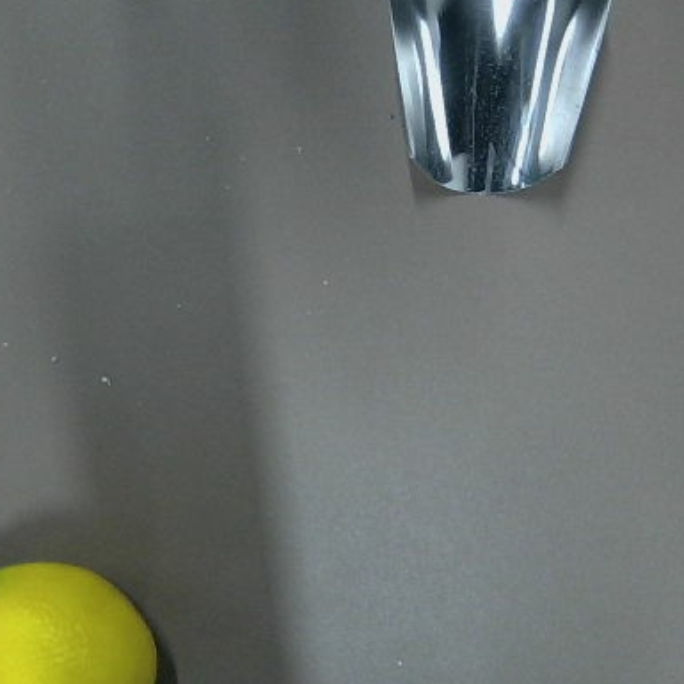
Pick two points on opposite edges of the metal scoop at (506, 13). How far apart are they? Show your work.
Real size ≈ 9.3 cm
Edges: (391, 13), (606, 13)
Apparent size = 606 - 391 = 215 px
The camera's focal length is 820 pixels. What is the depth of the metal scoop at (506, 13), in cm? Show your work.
Distance from the camera = focal length × real size / apparent size = 820 × 9.3 / 215 = 35.5 cm
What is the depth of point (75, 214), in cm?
39.0
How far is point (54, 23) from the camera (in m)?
0.39
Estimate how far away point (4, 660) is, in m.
0.34
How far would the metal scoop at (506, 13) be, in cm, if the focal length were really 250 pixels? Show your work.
Distance from the camera = focal length × real size / apparent size = 250 × 9.3 / 215 = 10.8 cm
